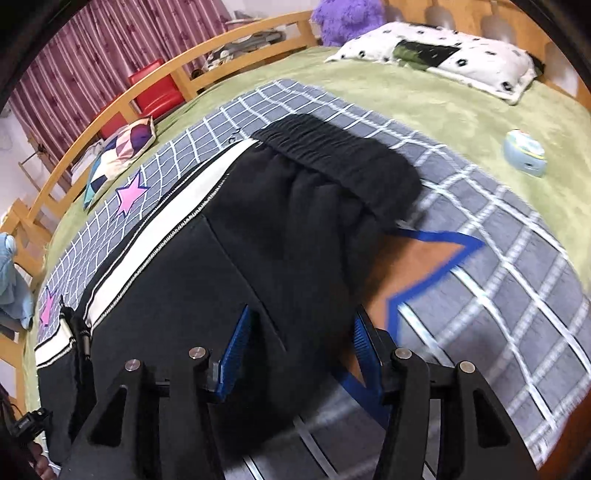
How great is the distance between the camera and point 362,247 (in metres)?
0.12

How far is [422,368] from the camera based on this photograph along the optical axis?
6.4 centimetres

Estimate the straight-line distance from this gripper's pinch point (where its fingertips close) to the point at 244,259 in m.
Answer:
0.05

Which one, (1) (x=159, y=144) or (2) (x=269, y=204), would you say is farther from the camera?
(1) (x=159, y=144)

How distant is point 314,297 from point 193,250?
111 millimetres

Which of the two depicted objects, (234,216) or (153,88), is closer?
(234,216)

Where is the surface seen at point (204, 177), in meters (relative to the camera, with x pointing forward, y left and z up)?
(0.191, 0.089, 0.069)

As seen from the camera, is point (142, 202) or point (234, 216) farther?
point (142, 202)

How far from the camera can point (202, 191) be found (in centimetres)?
18.9

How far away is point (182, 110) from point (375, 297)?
0.94 m

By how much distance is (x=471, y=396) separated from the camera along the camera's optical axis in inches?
1.84

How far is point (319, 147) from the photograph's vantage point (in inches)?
5.65

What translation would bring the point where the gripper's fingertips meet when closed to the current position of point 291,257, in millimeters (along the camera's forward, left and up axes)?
(0, 6, 34)

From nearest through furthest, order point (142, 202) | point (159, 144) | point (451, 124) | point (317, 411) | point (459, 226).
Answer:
point (317, 411) → point (459, 226) → point (451, 124) → point (142, 202) → point (159, 144)

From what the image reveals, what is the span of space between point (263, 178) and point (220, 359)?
12.0 centimetres

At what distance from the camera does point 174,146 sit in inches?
15.25

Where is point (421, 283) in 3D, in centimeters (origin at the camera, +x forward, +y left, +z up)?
(12.5, -7.4, -1.9)

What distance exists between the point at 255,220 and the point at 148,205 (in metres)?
0.28

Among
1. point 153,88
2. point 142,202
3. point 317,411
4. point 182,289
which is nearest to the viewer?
point 317,411

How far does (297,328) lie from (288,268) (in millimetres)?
34

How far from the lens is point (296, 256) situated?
127 mm

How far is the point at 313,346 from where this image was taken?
108 mm

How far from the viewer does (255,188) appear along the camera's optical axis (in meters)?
0.15

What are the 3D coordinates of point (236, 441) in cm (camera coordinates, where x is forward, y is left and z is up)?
(9.1, 3.5, -10.5)

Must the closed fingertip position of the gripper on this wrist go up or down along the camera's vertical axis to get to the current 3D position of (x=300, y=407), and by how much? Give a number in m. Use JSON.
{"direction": "down", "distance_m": 0.049}

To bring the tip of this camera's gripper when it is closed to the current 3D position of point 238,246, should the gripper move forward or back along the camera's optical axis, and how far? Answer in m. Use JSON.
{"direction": "forward", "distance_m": 0.024}

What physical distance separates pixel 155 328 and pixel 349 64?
30.47 inches
